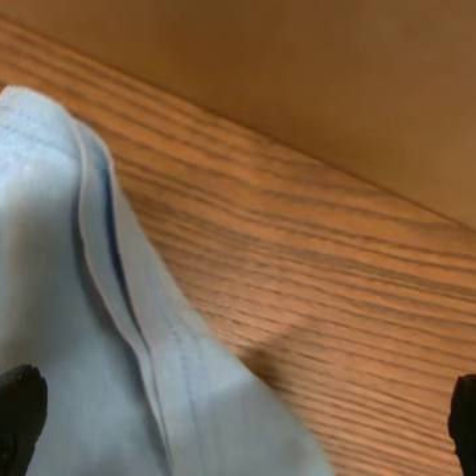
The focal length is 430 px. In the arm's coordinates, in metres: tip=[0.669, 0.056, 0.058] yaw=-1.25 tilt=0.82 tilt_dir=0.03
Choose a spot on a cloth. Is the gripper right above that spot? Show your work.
Cloth: at (48, 292)
Spot straight below the gripper: (199, 386)
Error right in the picture ≈ -0.052 m
Error up in the picture ≈ 0.029 m
Picture right, in the arm's axes = (cos(yaw), sin(yaw)) = (cos(-1.25), sin(-1.25)) = (0.315, -0.949)
Picture up, in the arm's axes = (-sin(yaw), cos(yaw)) = (0.949, 0.315)
Move = error right * picture right + error up * picture up = -0.052 * (0.315, -0.949) + 0.029 * (0.949, 0.315) = (0.011, 0.058) m
Target = tip + move = (0.669, 0.056) + (0.011, 0.058) = (0.680, 0.114) m
Distance to move = sqrt(0.011^2 + 0.058^2) = 0.059 m
Lined up (within 0.02 m)? 0.059 >= 0.02, so no
